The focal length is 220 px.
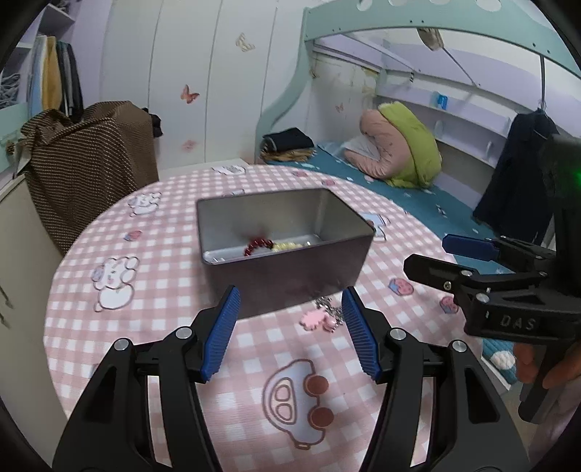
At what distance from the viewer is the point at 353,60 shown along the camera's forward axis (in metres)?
1.42

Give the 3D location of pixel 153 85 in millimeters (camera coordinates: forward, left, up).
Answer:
(955, 853, 917)

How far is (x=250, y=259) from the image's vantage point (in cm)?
14.3

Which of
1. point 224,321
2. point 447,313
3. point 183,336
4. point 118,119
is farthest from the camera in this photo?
point 118,119

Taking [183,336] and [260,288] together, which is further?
[260,288]

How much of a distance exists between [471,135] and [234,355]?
6.004 feet

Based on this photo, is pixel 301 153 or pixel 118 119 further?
pixel 301 153

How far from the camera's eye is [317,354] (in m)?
0.15

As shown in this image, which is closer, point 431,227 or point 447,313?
point 447,313

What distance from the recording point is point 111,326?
0.453 ft

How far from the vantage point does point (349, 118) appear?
1774 millimetres

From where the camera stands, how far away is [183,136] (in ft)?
4.14

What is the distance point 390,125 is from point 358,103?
636 mm

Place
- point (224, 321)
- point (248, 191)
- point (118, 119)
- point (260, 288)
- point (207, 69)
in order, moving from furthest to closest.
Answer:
point (207, 69) > point (118, 119) > point (248, 191) > point (260, 288) > point (224, 321)

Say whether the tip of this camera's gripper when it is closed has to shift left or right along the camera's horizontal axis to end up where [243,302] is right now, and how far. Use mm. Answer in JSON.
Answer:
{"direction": "left", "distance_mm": 36}

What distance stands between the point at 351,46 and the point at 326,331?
6.710 feet

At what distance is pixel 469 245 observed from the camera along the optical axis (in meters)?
0.16

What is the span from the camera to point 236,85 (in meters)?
1.23

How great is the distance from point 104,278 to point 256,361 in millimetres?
189

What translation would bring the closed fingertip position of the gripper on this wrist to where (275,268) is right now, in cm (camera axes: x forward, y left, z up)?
(2.6, 1.1, 1.0)

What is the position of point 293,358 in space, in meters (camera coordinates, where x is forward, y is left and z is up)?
(0.151, -0.002, -0.095)

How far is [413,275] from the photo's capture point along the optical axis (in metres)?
0.13

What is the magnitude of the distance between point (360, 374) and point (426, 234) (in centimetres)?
27.3

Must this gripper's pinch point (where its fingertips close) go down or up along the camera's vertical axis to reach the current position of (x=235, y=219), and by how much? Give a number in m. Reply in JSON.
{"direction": "up", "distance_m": 0.049}

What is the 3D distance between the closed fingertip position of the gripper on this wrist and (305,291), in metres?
0.06

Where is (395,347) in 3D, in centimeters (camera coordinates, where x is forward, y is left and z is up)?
(6.6, -3.7, -4.1)

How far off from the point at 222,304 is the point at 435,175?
1.64 m
